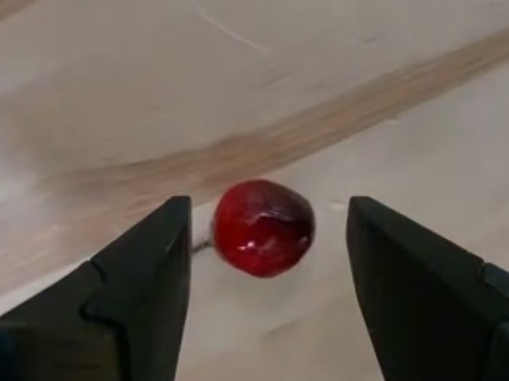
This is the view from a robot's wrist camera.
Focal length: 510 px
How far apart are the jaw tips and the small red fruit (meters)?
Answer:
0.004 m
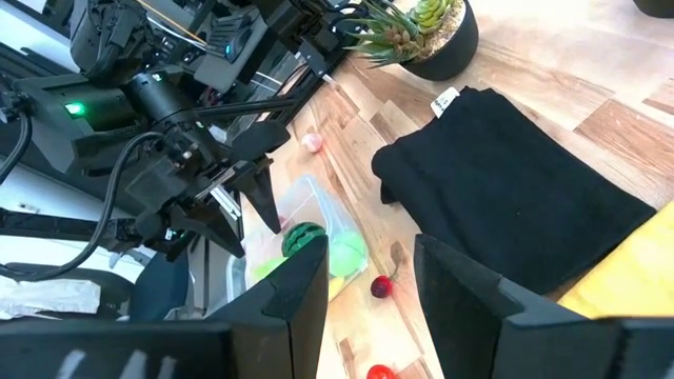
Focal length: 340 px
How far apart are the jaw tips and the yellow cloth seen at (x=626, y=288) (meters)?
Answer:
0.204 m
